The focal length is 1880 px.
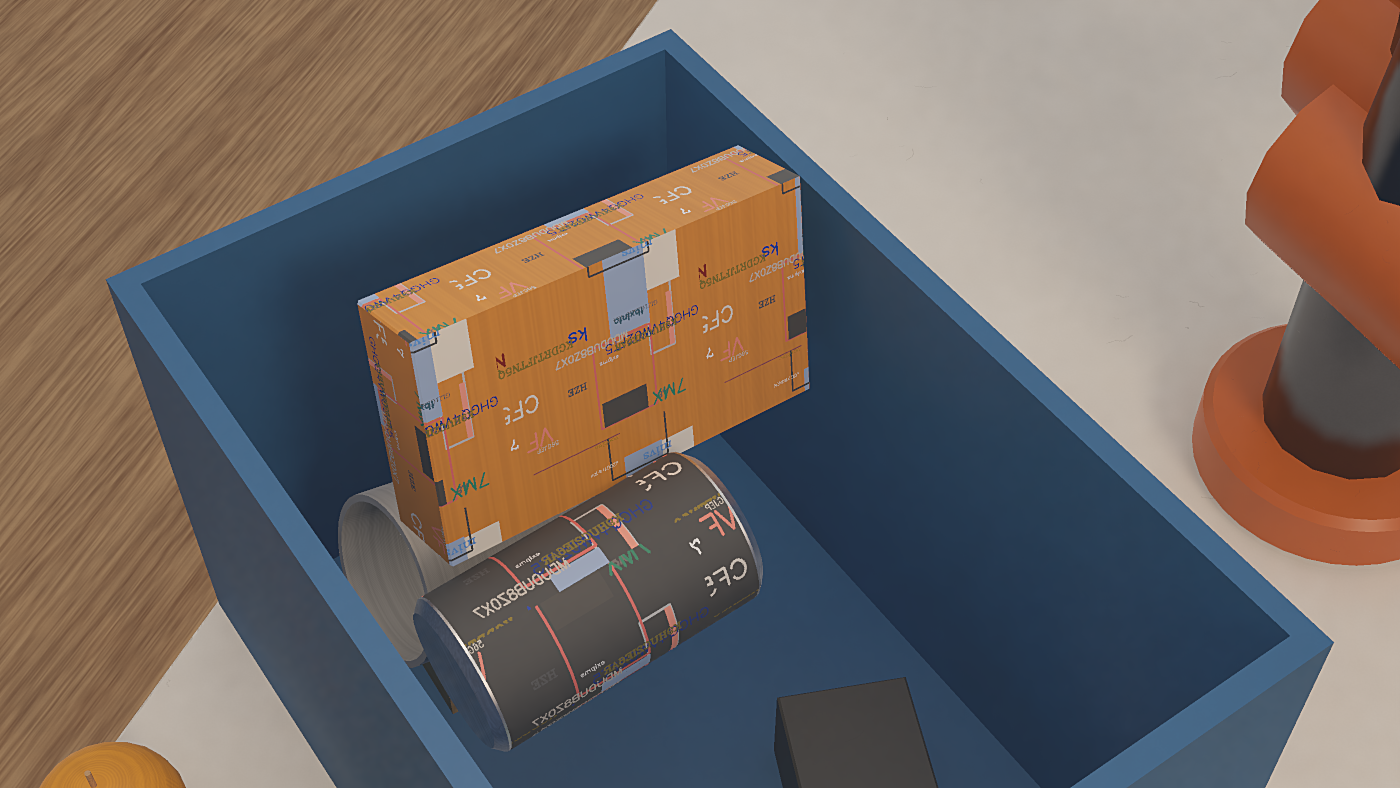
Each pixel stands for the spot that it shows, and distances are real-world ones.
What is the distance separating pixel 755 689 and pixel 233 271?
298mm

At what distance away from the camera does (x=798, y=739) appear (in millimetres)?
778

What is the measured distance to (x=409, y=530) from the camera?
746 millimetres

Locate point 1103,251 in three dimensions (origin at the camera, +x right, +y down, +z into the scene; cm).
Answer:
(22.1, -7.8, 103.0)

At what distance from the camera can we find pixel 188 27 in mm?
2241

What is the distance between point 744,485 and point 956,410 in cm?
21.2

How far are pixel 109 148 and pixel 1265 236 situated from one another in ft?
5.18

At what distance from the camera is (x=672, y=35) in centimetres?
80.6

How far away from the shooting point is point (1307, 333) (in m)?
0.85

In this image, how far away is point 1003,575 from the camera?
29.77 inches

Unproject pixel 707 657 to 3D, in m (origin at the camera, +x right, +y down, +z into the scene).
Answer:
(0.003, 0.120, 0.858)

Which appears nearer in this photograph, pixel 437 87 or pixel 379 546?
pixel 379 546

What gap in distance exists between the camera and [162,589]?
1.72 m

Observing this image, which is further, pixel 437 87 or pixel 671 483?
pixel 437 87

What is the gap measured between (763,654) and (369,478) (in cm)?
19.9

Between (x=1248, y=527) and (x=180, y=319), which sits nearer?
(x=180, y=319)

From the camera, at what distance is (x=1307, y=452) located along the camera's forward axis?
0.88m

